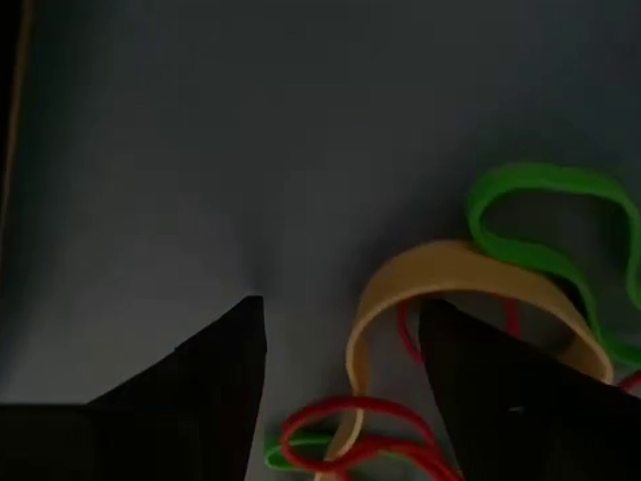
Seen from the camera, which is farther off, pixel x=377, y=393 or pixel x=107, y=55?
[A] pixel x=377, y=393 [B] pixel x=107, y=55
A
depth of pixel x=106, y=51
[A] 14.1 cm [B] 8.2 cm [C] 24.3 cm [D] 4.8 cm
B
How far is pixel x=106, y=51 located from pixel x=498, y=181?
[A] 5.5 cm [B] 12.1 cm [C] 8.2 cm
C
